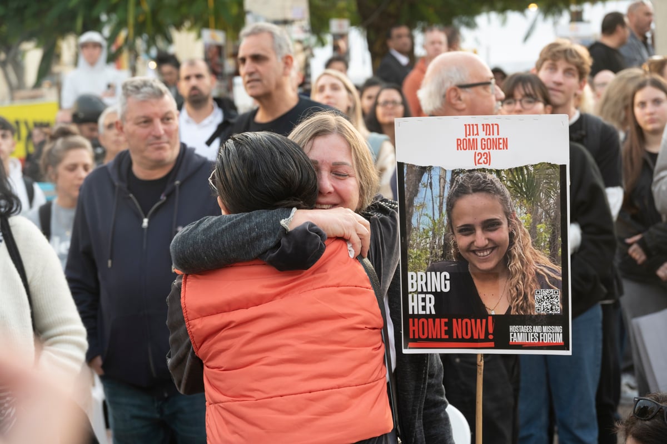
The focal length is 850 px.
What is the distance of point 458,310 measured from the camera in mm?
2693

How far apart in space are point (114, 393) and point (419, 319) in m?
2.14

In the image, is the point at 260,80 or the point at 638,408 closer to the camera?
the point at 638,408

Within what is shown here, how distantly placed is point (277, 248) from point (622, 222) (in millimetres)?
4212

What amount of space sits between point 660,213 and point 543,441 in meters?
1.68

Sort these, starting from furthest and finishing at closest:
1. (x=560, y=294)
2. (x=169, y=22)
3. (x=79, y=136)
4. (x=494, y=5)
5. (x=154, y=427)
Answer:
(x=494, y=5) → (x=169, y=22) → (x=79, y=136) → (x=154, y=427) → (x=560, y=294)

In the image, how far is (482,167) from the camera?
8.71ft

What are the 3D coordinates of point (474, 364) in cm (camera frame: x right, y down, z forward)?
(67, 68, 406)

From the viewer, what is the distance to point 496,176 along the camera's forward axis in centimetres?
266

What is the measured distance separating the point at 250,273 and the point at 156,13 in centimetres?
1071

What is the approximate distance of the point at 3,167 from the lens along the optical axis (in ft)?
10.8

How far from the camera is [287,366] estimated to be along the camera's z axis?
2143 mm

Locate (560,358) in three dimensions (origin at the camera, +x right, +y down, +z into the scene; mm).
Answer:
(1295, 775, 4840)

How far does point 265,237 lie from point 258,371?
342 mm

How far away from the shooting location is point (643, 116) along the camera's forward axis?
233 inches

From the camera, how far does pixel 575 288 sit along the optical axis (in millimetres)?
4742

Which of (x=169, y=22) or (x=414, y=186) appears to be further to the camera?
(x=169, y=22)

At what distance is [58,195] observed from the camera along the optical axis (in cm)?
589

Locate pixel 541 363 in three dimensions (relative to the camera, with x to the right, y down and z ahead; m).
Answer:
(1.21, 0.82, 4.92)

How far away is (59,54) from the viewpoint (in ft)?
58.7

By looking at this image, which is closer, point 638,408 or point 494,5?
point 638,408

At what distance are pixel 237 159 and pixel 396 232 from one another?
724 mm

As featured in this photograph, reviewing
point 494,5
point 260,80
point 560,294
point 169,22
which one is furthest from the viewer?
point 494,5
